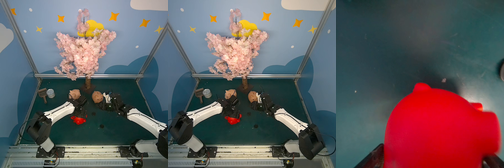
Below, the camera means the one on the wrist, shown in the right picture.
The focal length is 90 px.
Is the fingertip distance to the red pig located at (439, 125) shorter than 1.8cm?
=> Nope
